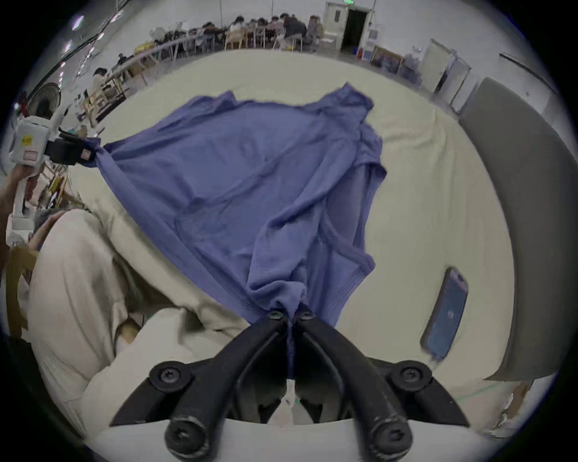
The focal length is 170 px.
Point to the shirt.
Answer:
(249, 176)

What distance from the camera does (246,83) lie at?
41.5 centimetres
